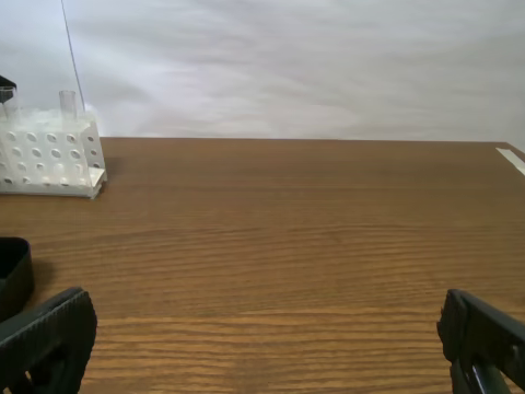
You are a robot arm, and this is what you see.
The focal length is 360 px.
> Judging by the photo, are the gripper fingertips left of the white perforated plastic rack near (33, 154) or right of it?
Right.
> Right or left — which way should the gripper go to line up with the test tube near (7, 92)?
Left.
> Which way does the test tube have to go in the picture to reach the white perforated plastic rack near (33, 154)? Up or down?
Down.
